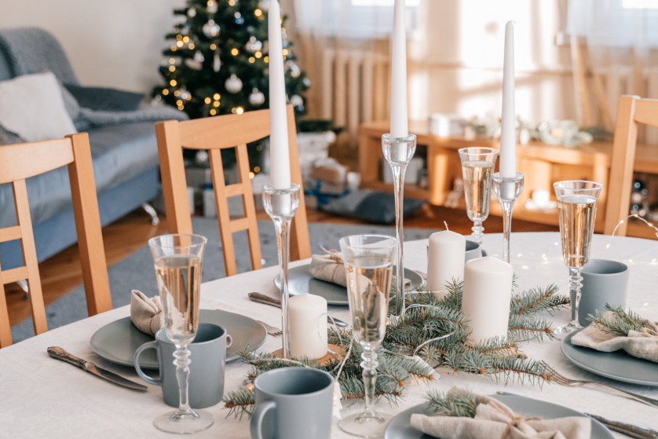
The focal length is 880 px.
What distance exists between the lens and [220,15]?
181 inches

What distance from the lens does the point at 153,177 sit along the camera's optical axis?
4.48m

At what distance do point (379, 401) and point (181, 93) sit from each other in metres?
3.80

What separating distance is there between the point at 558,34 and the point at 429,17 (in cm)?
82

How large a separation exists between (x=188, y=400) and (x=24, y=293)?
264cm

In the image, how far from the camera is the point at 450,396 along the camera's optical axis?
3.16 feet

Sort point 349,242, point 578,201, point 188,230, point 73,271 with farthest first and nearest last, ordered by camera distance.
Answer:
point 73,271, point 188,230, point 578,201, point 349,242

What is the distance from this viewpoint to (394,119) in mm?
1158

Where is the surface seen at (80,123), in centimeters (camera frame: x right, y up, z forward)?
(-120, 46, 421)

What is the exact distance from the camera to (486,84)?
15.5 feet

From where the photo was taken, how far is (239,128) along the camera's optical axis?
186 centimetres

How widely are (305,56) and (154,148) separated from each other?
1.65 metres

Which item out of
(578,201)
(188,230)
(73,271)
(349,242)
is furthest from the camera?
(73,271)

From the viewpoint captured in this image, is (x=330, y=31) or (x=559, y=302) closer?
(x=559, y=302)

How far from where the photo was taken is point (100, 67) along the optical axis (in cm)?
511

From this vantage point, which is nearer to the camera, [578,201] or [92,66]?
[578,201]

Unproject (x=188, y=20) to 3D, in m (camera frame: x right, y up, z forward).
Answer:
(-0.76, 1.09, 4.74)

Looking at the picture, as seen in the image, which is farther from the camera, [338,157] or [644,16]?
[338,157]

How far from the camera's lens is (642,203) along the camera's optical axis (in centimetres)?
394

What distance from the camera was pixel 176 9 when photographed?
486 cm

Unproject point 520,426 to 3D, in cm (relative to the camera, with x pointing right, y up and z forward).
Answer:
(19, -21, 88)

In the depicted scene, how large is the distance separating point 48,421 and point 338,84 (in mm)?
4419

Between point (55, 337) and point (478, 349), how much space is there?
2.00 ft
